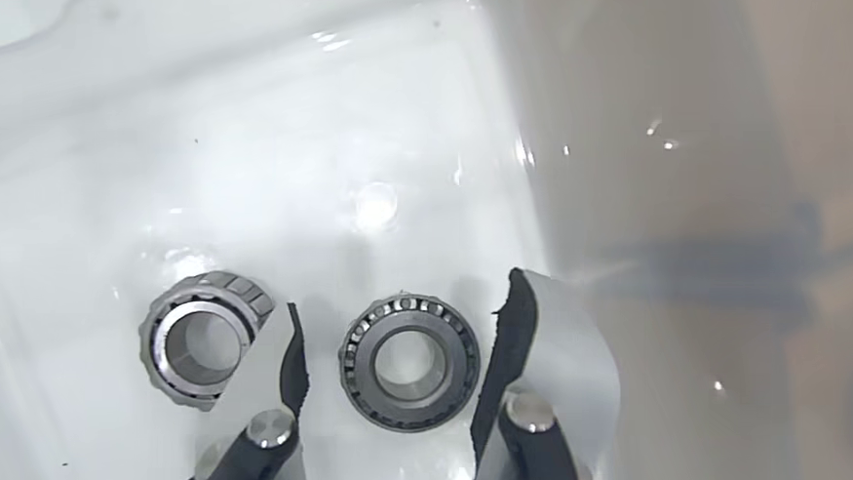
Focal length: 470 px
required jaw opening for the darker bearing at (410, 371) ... 4 cm
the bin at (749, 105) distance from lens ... 7 cm
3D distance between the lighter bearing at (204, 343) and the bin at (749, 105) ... 13 cm
